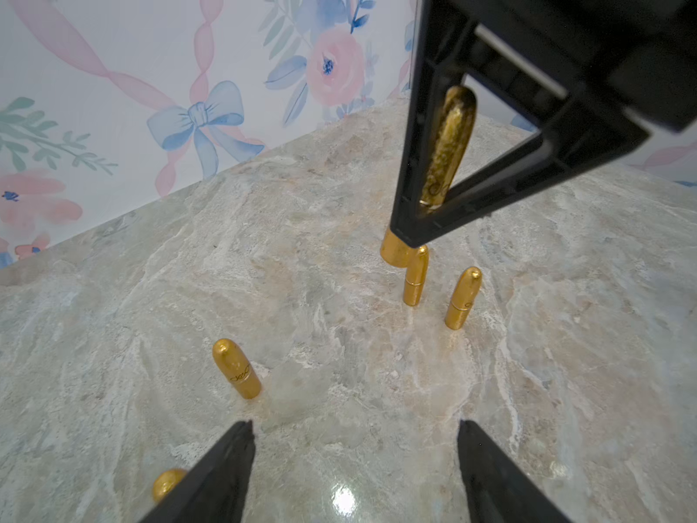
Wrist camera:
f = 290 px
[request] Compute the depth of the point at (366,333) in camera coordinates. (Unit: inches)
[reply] 11.3 inches
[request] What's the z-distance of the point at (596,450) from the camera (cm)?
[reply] 21.4 centimetres
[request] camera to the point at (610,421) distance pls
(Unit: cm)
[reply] 22.6 centimetres
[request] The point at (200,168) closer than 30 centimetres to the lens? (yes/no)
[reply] No
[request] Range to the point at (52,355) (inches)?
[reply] 11.4 inches
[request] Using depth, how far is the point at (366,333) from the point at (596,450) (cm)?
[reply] 19.7 centimetres
